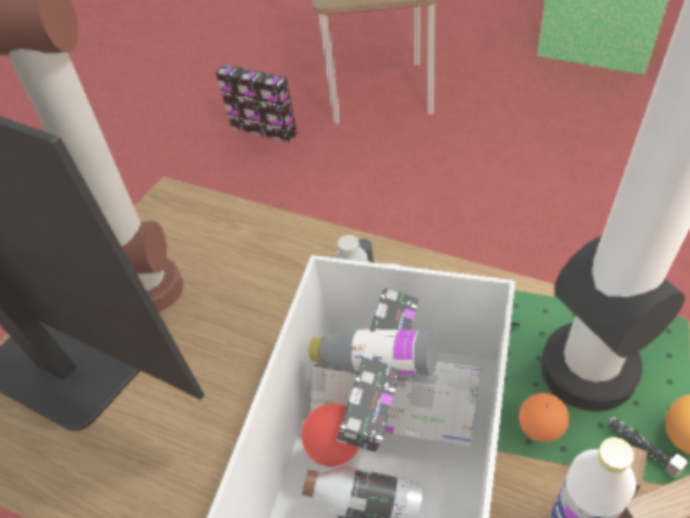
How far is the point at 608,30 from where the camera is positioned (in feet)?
8.213

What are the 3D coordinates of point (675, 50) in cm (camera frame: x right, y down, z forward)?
(26.7, -16.8, 48.6)

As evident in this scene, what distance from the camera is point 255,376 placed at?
2.871 feet

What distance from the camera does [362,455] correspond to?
0.766 m

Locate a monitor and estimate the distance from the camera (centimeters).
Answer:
[6,243], 67.7 centimeters

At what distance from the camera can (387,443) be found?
2.540ft

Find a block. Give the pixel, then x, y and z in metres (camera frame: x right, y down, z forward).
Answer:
(664, 511), at (0.359, 0.284, 0.628)

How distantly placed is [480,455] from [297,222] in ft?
1.749

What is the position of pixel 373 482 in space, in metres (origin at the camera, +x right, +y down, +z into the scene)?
(0.032, 0.254, 0.668)

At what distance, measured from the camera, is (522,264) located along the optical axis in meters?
1.888

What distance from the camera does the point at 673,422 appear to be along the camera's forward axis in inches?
27.55

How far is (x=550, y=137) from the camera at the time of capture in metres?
2.316

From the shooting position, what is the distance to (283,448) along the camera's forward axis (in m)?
0.747

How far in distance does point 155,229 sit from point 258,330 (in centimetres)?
21.2

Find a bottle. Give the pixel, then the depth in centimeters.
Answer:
[366, 496], 65.7 centimeters
